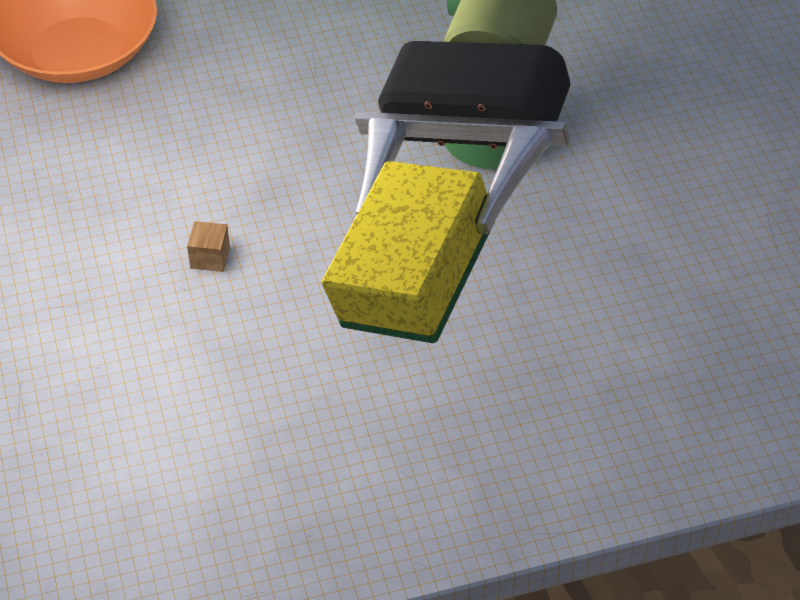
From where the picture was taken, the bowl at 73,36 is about 1.5 meters away.
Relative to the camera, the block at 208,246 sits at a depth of 1.3 meters.
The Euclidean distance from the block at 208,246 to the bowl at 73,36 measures 0.3 meters.
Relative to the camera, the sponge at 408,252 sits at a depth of 1.0 meters.
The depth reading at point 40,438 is 1.2 meters.
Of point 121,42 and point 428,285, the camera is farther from point 121,42.
